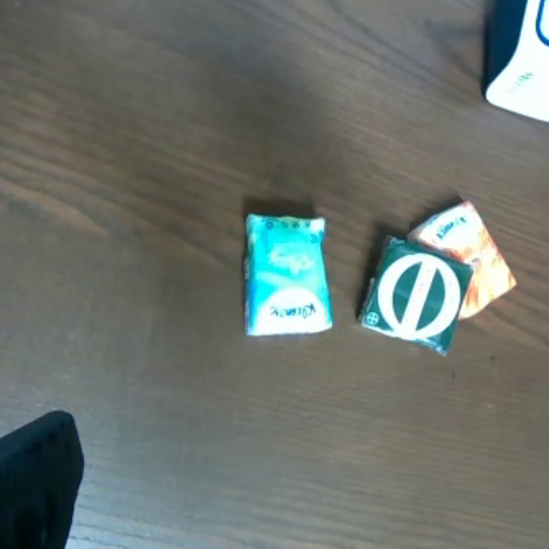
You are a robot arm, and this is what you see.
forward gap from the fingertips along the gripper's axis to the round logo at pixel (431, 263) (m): 0.25
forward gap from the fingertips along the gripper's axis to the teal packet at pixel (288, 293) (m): 0.21
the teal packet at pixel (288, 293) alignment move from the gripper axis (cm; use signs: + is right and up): -3, -9
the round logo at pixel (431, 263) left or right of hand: right
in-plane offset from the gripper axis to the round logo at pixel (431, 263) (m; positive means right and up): 0.06, -0.09
